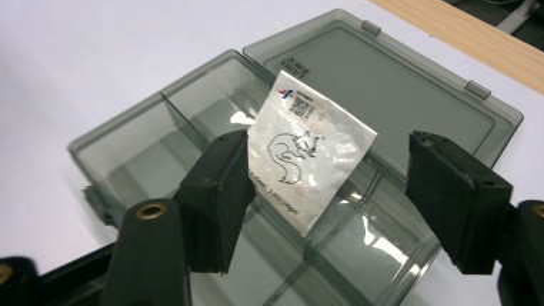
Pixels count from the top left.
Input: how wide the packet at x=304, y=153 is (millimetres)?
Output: Best guess: 75 millimetres.
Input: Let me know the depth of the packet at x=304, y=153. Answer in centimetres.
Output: It's roughly 20.2 centimetres from the lens.
